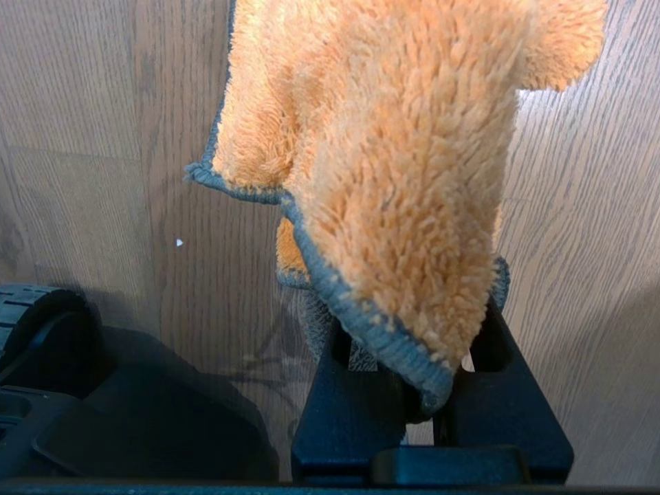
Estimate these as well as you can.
Quick one: the spot at [113, 386] nearer the lens than the spot at [100, 467]?
A: Yes B: No
B
Quick one: the spot at [631, 125] nearer the lens than the spot at [601, 301]?
A: No B: Yes
B
Quick one: the spot at [569, 346] nearer the lens than the spot at [130, 411]?
A: Yes B: No
B
I'm checking: the spot at [158, 185] further than 940 mm from the camera?
A: No B: Yes
A
Taking depth into account, what's the distance between the spot at [100, 467] and the spot at [113, 386]?
A: 64 mm B: 15 mm C: 132 mm D: 31 mm
C
